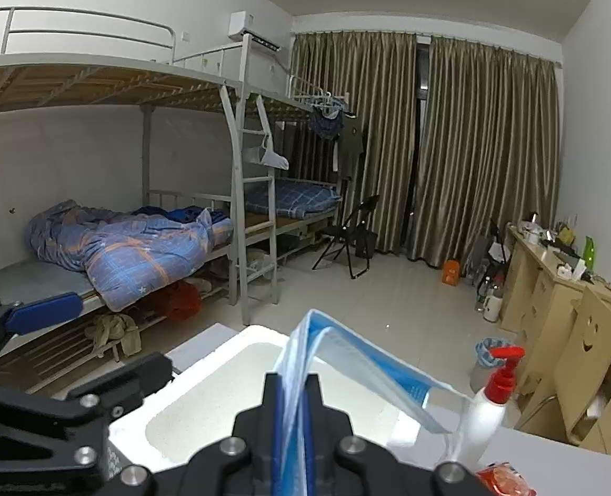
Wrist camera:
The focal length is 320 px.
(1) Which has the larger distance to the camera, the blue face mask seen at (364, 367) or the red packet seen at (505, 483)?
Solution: The red packet
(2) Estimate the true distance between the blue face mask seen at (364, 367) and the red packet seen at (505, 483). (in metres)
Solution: 0.324 m
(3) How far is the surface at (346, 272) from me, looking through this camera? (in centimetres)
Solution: 310.5 cm
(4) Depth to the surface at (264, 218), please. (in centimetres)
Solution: 267.0 cm
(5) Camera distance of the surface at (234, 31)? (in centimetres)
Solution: 277.4 cm
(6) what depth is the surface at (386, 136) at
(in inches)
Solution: 139.9 in
